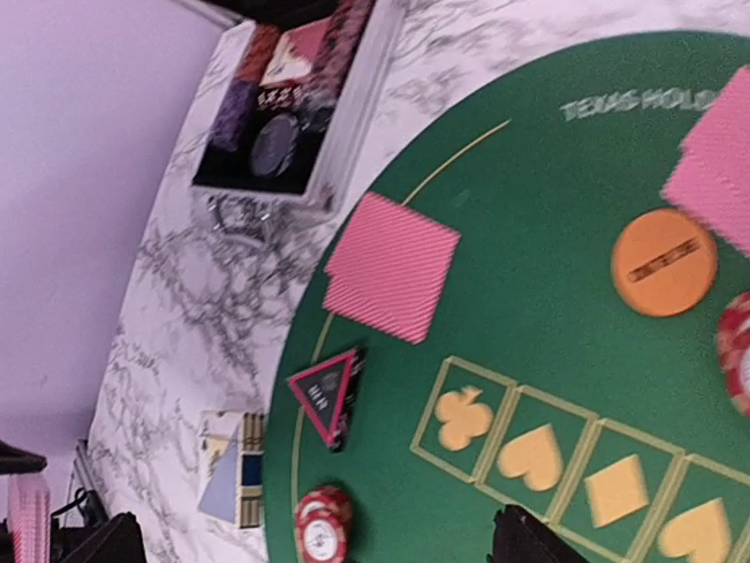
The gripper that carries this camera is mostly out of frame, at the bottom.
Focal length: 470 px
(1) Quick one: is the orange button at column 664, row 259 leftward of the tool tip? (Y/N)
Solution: N.
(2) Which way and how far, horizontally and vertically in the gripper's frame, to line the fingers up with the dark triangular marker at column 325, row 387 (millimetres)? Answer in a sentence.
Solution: In the tool frame, pointing the fingers straight at the dark triangular marker at column 325, row 387 calls for a shift of 6 mm right and 88 mm down.
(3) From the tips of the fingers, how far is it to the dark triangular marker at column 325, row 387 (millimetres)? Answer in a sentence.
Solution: The gap between the jaw tips and the dark triangular marker at column 325, row 387 is about 202 mm.
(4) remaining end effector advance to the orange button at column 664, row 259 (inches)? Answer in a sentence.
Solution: The approach-axis offset between the TCP and the orange button at column 664, row 259 is 3.8 in.
